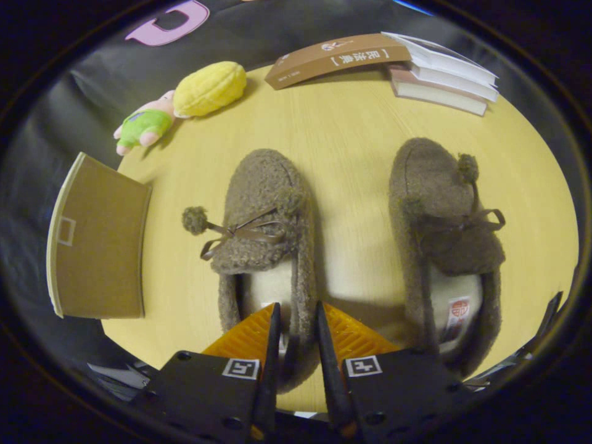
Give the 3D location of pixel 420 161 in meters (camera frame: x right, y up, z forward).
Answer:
(0.096, 0.055, 0.130)

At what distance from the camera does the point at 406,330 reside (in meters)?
0.132

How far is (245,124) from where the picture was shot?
295mm

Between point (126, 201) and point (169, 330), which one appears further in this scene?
point (126, 201)

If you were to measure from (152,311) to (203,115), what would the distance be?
44.7 cm

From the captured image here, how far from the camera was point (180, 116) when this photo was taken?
0.342m

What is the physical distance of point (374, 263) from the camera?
167mm

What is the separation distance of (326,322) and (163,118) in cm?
51.3

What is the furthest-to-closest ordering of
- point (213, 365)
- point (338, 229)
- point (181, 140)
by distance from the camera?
point (181, 140) > point (338, 229) > point (213, 365)

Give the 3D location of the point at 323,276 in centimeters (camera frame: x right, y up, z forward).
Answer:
(2.5, -5.6, 17.5)

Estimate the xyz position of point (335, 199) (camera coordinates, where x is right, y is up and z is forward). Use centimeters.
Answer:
(4.0, 2.7, 20.3)

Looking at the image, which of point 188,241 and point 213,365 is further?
point 188,241

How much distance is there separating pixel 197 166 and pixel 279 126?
0.483ft

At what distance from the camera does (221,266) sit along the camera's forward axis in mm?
122

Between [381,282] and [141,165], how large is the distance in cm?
55.6

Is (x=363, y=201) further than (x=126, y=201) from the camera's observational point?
No

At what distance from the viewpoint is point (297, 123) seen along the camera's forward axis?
0.864 feet

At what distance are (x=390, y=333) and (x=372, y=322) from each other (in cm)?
2.2

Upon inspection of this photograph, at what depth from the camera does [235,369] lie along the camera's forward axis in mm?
58

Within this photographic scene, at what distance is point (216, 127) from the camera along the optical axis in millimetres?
318

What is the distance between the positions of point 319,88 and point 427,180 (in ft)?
0.986

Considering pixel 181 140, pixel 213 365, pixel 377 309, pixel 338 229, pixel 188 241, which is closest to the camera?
pixel 213 365

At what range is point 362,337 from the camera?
9.0cm
